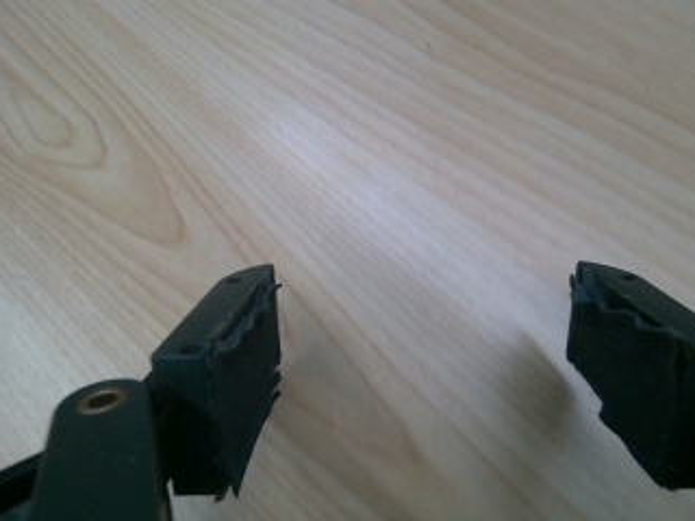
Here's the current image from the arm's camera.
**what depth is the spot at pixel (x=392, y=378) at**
0.108 m

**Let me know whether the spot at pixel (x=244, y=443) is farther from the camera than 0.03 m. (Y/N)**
Y

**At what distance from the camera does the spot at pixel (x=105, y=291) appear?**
0.121 m

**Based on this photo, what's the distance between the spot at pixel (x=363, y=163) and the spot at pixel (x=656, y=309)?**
0.089 m

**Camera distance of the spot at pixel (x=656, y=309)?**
0.069 m

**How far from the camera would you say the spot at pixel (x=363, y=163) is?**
0.138 m

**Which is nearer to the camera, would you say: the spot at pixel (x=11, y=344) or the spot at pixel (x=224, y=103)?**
The spot at pixel (x=11, y=344)

